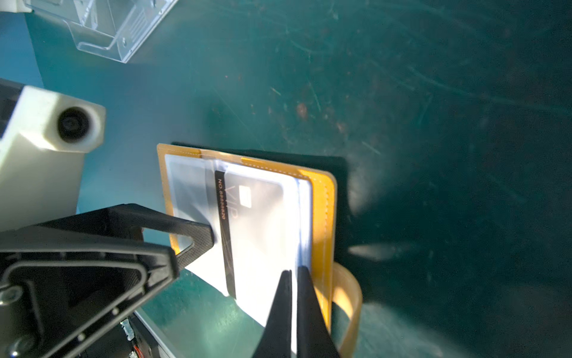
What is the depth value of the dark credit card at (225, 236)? 13.7 centimetres
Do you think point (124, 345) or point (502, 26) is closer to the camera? point (502, 26)
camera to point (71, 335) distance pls 9.5 centimetres
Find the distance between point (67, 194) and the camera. 13.4 centimetres
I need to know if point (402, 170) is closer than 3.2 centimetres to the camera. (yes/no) no
